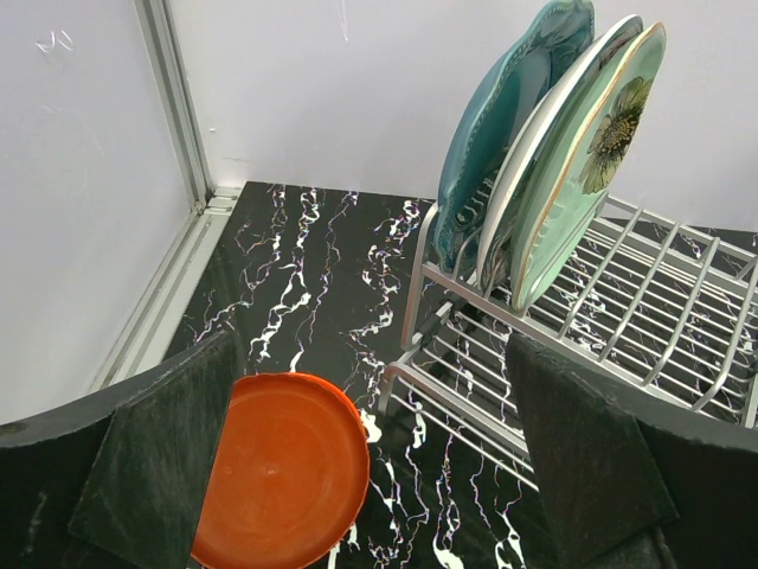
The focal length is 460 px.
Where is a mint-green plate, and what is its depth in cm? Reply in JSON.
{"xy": [580, 190], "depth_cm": 37.3}
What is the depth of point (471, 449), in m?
0.466
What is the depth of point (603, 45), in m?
0.240
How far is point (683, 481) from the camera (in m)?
0.065
